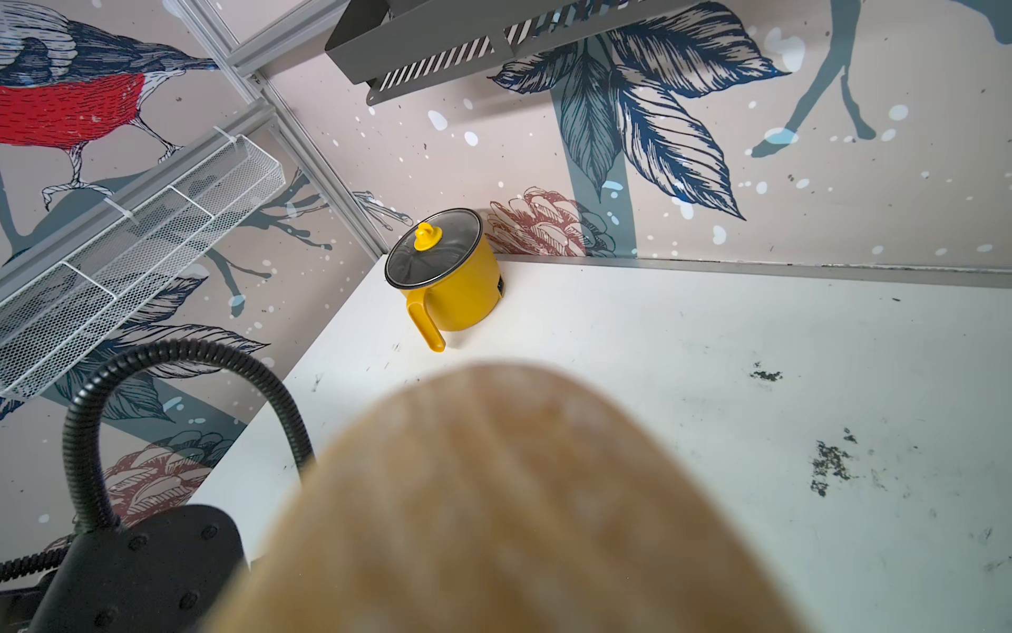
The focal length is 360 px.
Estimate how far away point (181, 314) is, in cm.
62.9
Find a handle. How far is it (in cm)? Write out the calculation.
Position in the image: (416, 297)
Opposite edges: (414, 289), (434, 351)
Size in the image = √((434 − 414)² + (351 − 289)²) = 65 px
Real size ≈ 9.5 cm
Depth = focal length × real size ÷ size in the image = 360 × 9.5 ÷ 65 = 52.6 cm
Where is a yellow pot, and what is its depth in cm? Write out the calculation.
Position in the image: (440, 262)
Opposite edges: (407, 302), (490, 249)
Size in the image = √((490 − 407)² + (302 − 249)²) = 98 px
Real size ≈ 15.0 cm
Depth = focal length × real size ÷ size in the image = 360 × 15.0 ÷ 98 = 55.1 cm
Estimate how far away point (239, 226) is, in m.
0.681
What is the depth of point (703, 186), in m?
0.462
